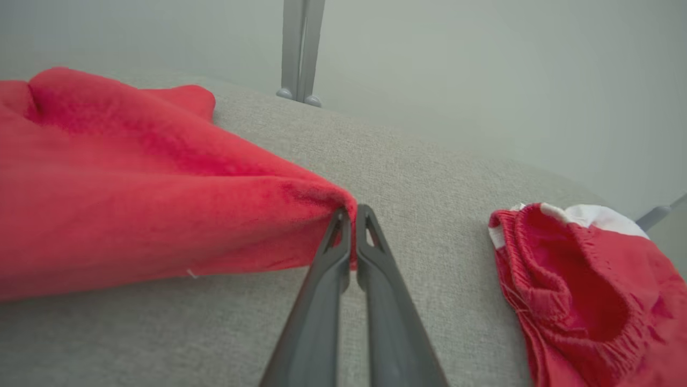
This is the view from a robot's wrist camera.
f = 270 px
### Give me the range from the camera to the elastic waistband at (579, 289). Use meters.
approximately 0.151 meters

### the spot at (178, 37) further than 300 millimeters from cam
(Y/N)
Y

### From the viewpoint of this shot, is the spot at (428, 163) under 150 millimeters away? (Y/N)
N

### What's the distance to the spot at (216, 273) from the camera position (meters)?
approximately 0.149 meters

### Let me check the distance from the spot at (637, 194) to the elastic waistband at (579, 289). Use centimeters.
approximately 77.2 centimeters

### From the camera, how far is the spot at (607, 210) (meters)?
approximately 0.203 meters

